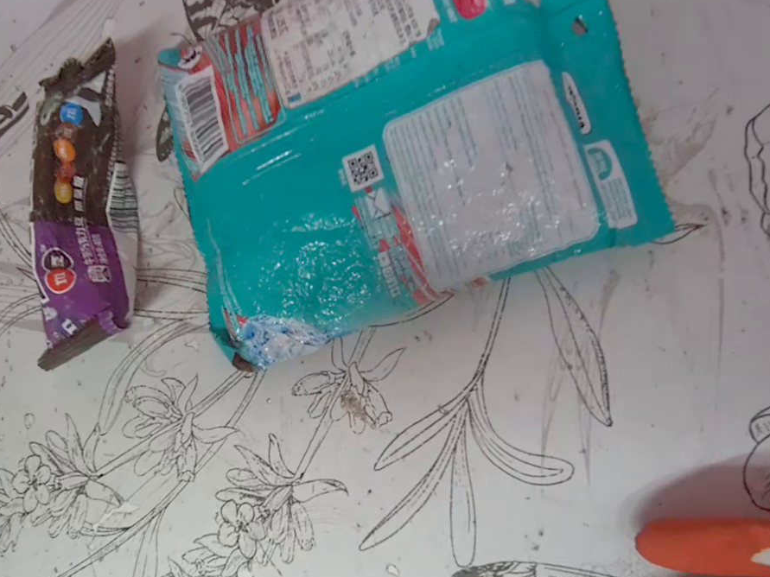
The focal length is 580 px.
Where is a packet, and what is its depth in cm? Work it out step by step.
Pixel: (409, 129)
Opposite edges: (183, 182), (617, 39)
Size in the image = √((617 − 183)² + (182 − 39)²) = 457 px
True size ≈ 16.5 cm
Distance from the camera = focal length × true size ÷ size in the image = 580 × 16.5 ÷ 457 = 20.9 cm
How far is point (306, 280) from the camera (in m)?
0.218
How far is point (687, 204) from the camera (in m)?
0.205
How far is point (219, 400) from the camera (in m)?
0.246
